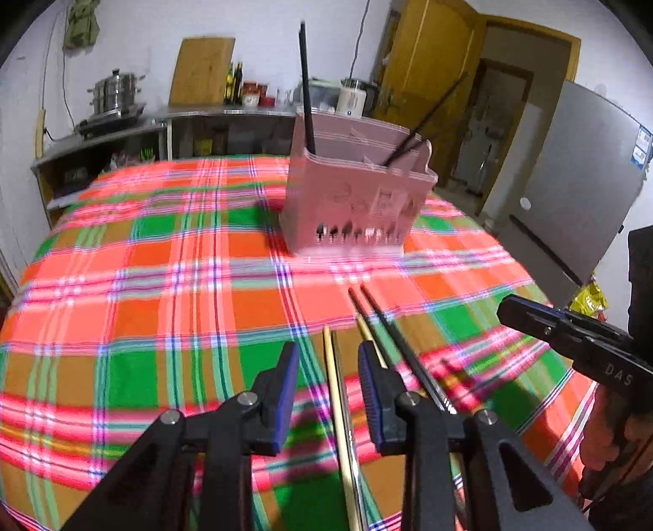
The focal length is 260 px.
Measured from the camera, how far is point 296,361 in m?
0.108

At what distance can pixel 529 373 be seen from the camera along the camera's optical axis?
0.670 ft

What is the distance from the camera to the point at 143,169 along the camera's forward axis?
0.405 m

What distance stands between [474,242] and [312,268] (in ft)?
1.002

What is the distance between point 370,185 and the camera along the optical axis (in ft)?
0.770

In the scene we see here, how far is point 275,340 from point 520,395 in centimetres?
24.3

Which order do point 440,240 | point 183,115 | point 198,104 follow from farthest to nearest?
point 198,104 > point 183,115 > point 440,240

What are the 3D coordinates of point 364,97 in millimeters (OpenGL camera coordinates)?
(199, 892, -1166)

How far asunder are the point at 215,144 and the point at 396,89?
112.1 centimetres

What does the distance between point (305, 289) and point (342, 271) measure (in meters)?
0.051

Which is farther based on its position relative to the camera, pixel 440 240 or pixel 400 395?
pixel 440 240

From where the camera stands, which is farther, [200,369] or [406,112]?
[406,112]

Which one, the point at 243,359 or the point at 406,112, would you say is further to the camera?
the point at 406,112

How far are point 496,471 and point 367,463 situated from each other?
120 mm

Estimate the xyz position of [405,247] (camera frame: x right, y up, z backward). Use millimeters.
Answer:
(104, 24, -333)

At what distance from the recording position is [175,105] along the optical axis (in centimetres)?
108.7

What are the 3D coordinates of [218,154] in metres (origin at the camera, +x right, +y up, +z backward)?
(-0.629, 0.658, -1.339)

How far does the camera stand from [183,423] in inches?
2.36

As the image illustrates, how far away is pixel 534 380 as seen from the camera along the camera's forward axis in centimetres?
19.7

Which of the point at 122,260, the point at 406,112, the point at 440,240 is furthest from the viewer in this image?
the point at 406,112

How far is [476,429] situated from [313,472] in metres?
0.114

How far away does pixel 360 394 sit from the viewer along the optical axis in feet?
0.558

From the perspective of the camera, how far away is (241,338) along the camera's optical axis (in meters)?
0.185
